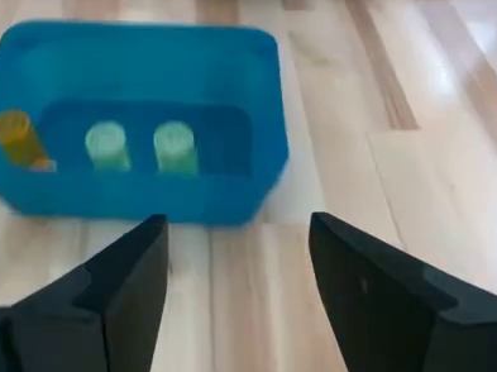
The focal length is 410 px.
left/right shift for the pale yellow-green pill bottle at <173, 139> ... left by 29 mm
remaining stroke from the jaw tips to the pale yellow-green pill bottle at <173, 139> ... 123 mm
